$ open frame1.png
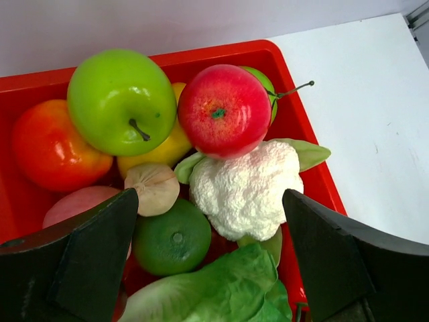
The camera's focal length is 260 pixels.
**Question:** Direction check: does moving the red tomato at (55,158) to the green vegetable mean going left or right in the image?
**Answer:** Right

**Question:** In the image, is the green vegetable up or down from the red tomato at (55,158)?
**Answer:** Down

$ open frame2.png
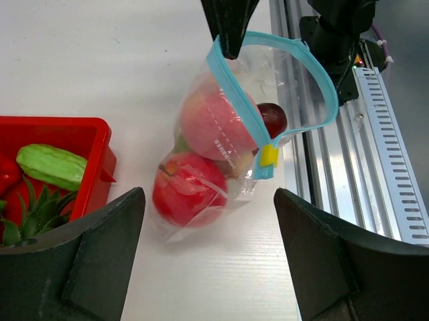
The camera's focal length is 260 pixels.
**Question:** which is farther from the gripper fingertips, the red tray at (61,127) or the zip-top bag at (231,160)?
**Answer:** The red tray

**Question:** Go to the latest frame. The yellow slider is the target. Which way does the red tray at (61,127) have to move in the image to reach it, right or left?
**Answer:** Right

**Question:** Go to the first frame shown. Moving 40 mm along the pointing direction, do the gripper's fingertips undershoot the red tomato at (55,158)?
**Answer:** Yes

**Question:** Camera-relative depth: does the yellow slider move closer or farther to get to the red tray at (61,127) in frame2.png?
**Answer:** Farther

